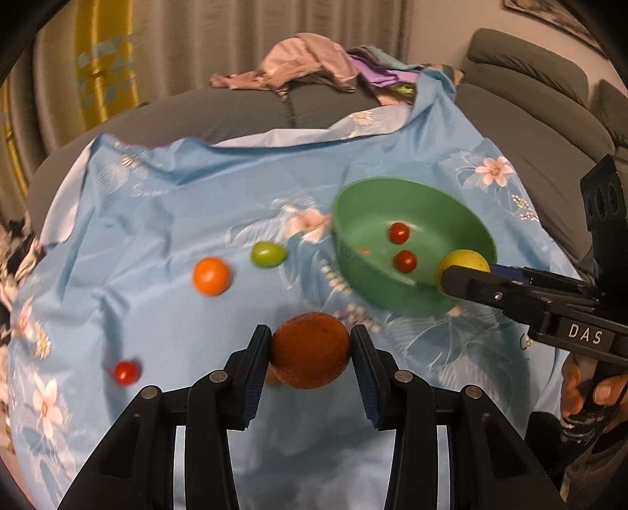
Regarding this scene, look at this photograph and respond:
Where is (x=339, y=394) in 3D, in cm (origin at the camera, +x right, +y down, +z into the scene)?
(2.4, 11.3, 19.8)

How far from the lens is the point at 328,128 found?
54.5 centimetres

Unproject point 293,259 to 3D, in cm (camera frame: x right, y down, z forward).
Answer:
(-2.4, -1.2, 29.8)

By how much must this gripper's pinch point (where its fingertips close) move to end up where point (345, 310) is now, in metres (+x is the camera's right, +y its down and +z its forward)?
(0.032, 0.005, 0.100)

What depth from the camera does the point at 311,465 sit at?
151 millimetres

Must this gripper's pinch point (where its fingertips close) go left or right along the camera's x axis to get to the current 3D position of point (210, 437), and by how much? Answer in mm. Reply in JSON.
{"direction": "left", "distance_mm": 27}

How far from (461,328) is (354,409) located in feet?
0.519

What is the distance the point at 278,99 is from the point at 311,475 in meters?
0.698

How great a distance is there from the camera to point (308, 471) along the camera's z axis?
147mm

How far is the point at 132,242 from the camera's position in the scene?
0.955 feet

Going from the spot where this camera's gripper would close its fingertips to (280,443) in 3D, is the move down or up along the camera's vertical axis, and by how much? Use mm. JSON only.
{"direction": "down", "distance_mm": 114}

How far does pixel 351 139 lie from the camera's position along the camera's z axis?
0.556m

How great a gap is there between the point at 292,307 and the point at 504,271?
212 millimetres

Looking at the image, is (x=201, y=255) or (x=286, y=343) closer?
(x=286, y=343)

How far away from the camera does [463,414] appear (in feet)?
0.185

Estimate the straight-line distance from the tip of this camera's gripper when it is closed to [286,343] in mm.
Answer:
29

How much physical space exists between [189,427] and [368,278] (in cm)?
19.9

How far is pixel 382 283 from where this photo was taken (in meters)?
0.215

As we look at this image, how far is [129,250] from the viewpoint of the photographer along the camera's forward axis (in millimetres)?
282

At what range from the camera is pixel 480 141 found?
0.520 metres

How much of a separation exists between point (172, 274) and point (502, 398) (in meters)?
0.422

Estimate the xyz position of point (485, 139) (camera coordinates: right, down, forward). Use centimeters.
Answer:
(51.6, -38.7, 51.1)

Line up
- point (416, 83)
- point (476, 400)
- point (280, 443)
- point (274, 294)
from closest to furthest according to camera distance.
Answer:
point (476, 400) → point (280, 443) → point (274, 294) → point (416, 83)

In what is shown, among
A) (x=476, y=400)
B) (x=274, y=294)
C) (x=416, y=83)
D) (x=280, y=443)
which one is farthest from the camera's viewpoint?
(x=416, y=83)

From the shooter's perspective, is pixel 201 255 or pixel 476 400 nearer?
pixel 476 400

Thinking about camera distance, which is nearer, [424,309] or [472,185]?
[424,309]

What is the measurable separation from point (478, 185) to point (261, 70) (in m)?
0.651
